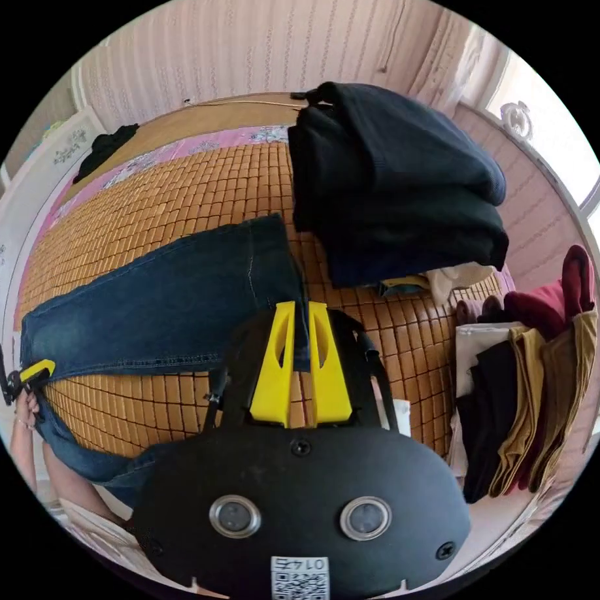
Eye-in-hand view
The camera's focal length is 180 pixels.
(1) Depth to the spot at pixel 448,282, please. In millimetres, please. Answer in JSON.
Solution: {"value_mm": 184}
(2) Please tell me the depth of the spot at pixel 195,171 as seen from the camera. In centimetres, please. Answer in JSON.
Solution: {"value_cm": 35.9}
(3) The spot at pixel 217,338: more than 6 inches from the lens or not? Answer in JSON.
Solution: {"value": true}
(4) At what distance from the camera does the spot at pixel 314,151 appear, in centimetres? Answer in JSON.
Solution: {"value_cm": 11.0}
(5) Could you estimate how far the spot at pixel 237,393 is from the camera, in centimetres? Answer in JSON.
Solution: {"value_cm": 6.3}
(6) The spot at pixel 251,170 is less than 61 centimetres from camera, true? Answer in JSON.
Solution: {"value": true}
